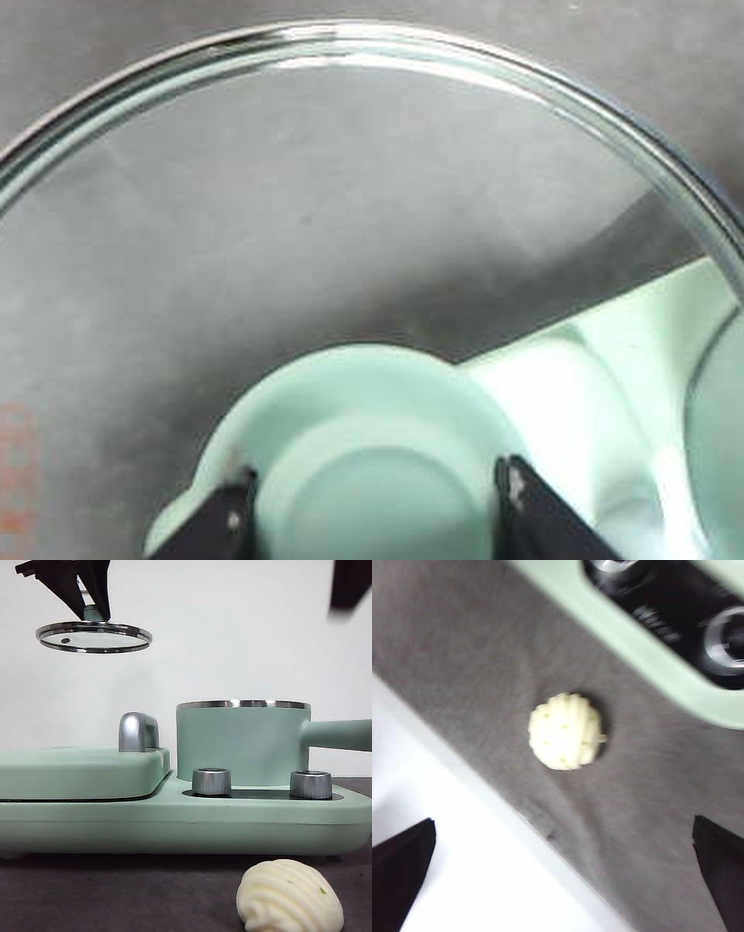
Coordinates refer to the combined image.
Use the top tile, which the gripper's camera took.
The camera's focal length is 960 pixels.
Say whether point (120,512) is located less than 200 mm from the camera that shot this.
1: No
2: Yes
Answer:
1
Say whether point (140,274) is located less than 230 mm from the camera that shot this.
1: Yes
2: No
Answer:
2
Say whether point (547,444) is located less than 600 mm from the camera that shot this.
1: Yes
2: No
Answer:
1
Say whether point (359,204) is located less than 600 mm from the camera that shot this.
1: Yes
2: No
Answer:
1
